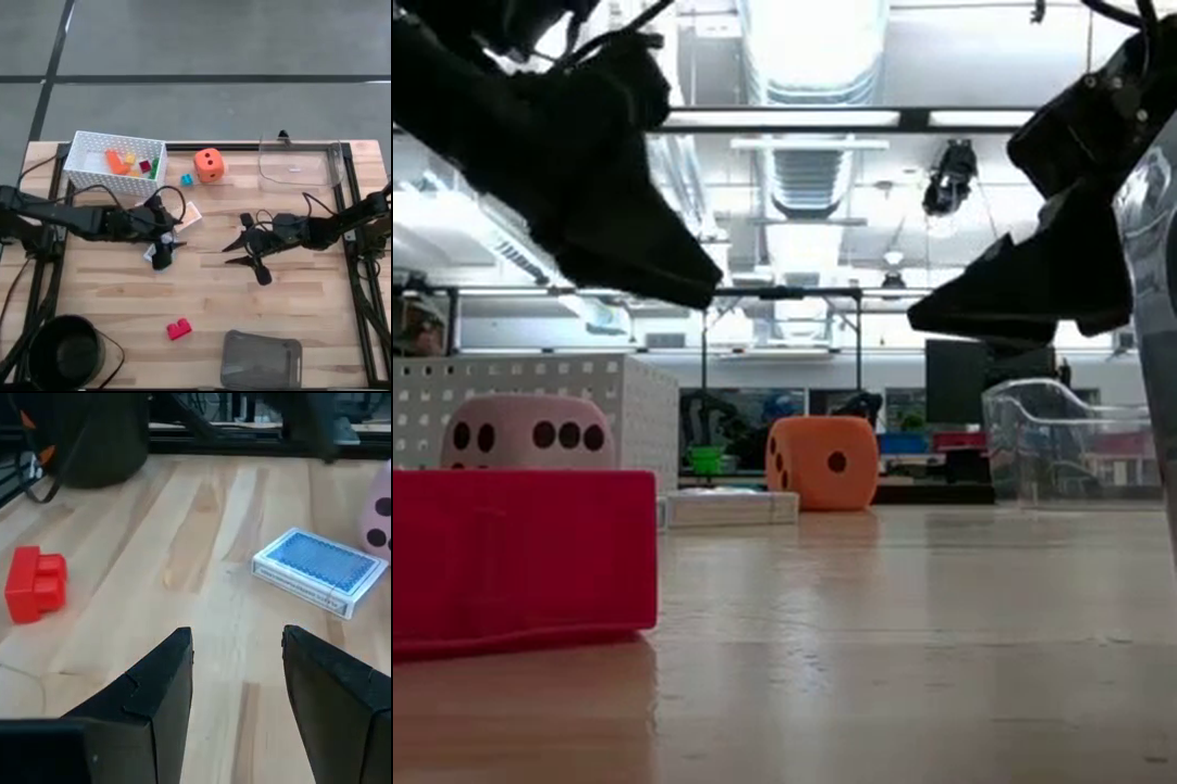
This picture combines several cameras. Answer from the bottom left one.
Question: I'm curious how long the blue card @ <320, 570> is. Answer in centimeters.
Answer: 9.1 cm.

